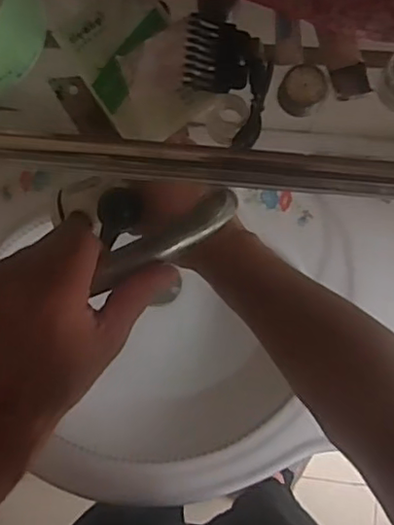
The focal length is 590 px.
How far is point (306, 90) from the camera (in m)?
0.30
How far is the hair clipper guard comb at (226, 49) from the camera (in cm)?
31.4
